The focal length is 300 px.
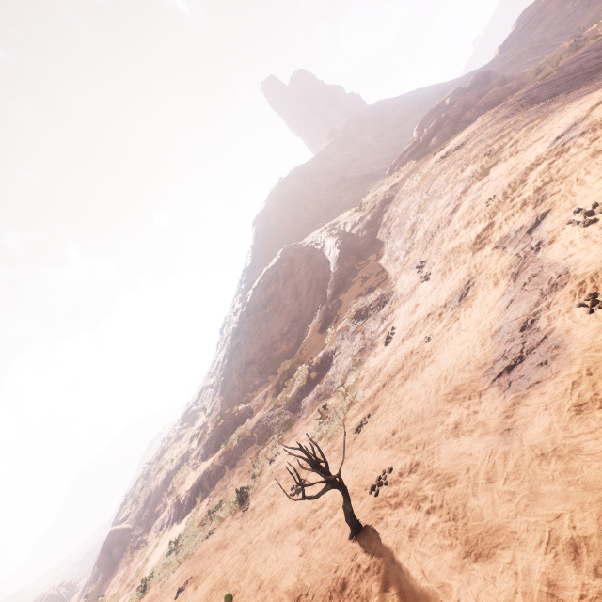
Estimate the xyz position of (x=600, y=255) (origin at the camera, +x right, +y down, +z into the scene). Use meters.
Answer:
(5.19, -0.79, 5.22)

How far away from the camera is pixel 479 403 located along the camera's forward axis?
5.30 metres

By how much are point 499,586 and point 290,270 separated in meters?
23.8

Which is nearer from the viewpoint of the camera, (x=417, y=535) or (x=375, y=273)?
(x=417, y=535)

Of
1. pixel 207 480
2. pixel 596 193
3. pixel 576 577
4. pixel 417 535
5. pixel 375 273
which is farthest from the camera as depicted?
pixel 207 480

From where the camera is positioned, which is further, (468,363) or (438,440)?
(468,363)

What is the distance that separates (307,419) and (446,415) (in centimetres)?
975

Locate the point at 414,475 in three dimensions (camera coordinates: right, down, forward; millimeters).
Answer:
(2000, 3080, 5312)

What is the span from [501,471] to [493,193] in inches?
381

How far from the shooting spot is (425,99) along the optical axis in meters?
62.1

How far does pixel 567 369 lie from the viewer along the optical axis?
428 cm

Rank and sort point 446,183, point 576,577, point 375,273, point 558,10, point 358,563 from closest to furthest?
point 576,577 < point 358,563 < point 446,183 < point 375,273 < point 558,10

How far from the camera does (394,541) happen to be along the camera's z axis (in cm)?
450

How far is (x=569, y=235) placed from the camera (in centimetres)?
627

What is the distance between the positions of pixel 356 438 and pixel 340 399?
386cm

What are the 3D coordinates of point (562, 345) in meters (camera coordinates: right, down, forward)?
(4.02, 0.69, 4.63)

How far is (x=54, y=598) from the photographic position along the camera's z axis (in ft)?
190

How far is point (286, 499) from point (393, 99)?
85500mm

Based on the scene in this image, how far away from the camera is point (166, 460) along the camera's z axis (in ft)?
110

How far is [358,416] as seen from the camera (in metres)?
9.78

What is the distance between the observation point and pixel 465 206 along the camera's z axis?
11.6 metres

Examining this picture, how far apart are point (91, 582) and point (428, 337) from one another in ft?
149

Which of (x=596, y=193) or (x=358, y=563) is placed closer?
(x=358, y=563)
